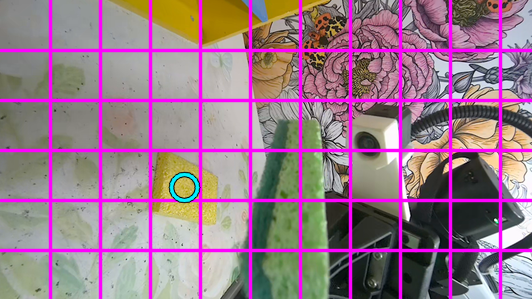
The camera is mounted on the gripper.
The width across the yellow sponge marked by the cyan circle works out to 7.7 cm.
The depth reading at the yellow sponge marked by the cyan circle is 35.2 cm.
